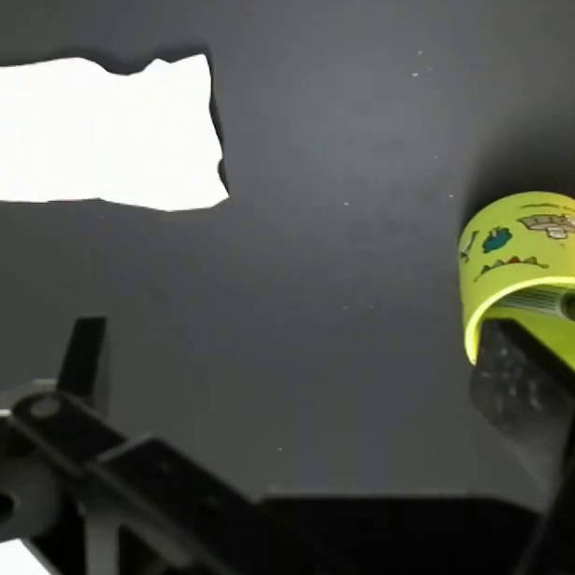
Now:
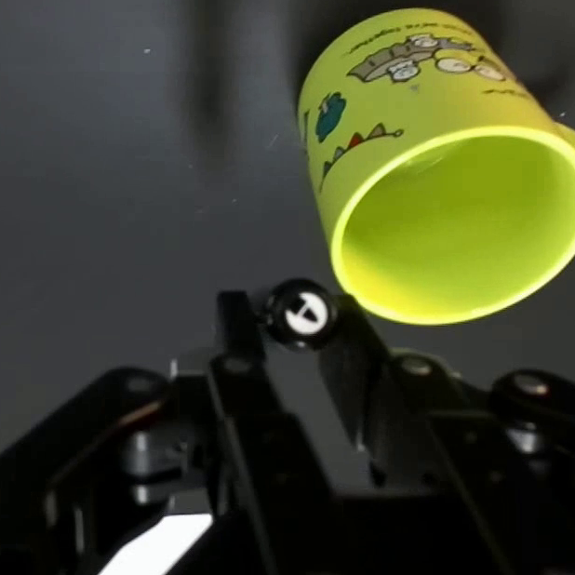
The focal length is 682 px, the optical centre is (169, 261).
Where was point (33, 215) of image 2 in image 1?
[237, 278]
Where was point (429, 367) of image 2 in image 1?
on the gripper
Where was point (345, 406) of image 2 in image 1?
on the gripper
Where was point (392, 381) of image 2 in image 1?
on the gripper
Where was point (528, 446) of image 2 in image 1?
on the gripper
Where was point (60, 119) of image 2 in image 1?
[279, 226]
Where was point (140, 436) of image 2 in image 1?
on the gripper
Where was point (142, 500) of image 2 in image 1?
on the gripper
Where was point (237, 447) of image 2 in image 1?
on the gripper
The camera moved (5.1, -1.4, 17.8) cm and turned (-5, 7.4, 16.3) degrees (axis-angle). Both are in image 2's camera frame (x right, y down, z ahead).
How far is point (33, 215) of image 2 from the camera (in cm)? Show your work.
In image 1: (237, 278)
Lens distortion: small
Corrected for the turn = (237, 278) rotated by (5, -7.4, -16.3) degrees = (143, 212)
Disparity in x = 143 − 33 = 110 px
Pixels from centre = 143 − 169 = -26 px
Depth = (focal length × move right − pixels from centre × move ahead) ÷ disparity = (682 × 5.1 − (-26) × 17.8) ÷ 110 = (3478.2 − (-462.8)) ÷ 110 = 3941 ÷ 110 = 35.8 cm
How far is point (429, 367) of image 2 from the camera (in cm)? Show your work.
In image 1: it moves with the camera, so can't triangulate
Depth ≈ 12.7 cm
